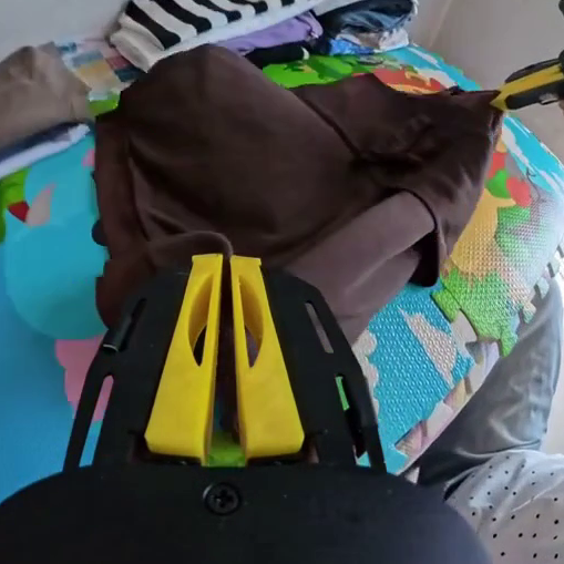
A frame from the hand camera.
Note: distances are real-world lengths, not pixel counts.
Calculate the distance from the point at 316,4 to the point at 40,255.
86.1 cm
Can you tell how far the point at 61,149 is from the camera?
42.0 cm
how much behind the point at 40,255 is the point at 215,2
21.0 cm
What's the spatial distance between the point at 61,149 and the point at 215,2?
52.1 cm
Report the depth value at the point at 316,4.
61.7 cm
